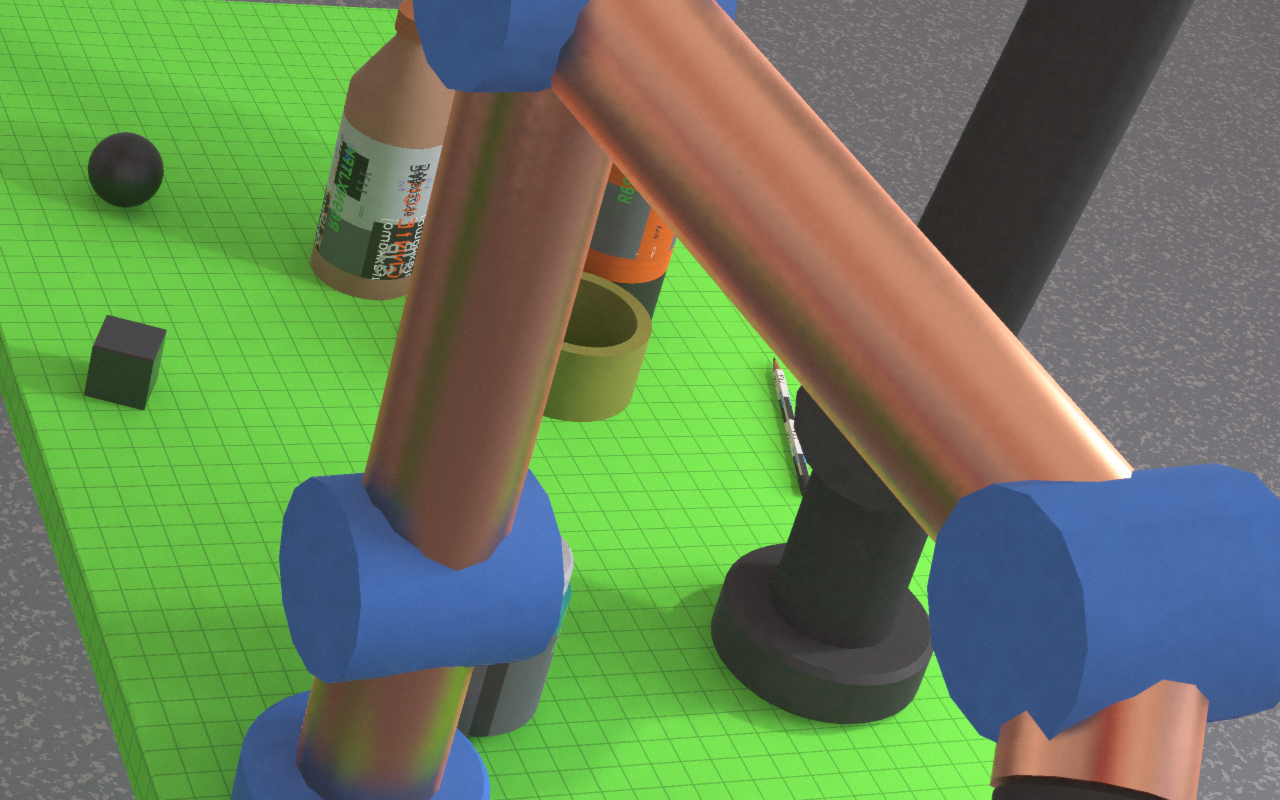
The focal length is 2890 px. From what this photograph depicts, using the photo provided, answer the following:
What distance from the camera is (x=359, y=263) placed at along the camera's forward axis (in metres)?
1.75

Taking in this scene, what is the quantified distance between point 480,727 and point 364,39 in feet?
2.43

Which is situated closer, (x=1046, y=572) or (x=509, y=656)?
(x=1046, y=572)

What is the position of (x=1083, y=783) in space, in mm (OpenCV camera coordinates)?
(148, 128, 966)

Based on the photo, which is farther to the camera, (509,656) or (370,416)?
(370,416)

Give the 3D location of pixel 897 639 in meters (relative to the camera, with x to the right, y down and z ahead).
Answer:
(0.139, 0.129, 1.558)

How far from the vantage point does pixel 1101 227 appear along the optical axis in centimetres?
347.4

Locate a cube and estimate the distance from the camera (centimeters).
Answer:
(125, 362), 160.0 centimeters

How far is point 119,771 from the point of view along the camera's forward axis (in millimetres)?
2279

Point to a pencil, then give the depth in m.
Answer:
[788, 426], 1.760 m

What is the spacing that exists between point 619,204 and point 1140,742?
2.751ft

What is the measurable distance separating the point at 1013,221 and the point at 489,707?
35.4cm

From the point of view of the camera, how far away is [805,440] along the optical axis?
1.47m

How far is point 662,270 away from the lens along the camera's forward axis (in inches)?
70.82

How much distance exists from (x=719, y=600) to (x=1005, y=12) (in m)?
2.48

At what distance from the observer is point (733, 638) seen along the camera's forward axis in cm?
154.4

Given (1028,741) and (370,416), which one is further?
(370,416)

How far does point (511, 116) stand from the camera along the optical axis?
114.4cm

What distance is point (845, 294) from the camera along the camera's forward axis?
1039 millimetres
